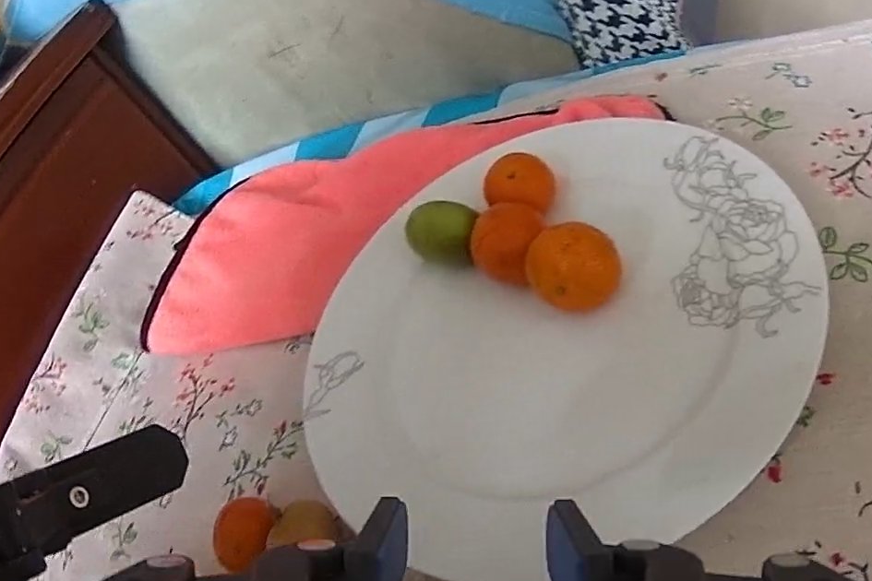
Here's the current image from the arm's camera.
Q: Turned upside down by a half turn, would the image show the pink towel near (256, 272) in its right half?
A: yes
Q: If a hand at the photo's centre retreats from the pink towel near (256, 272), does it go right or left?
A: right
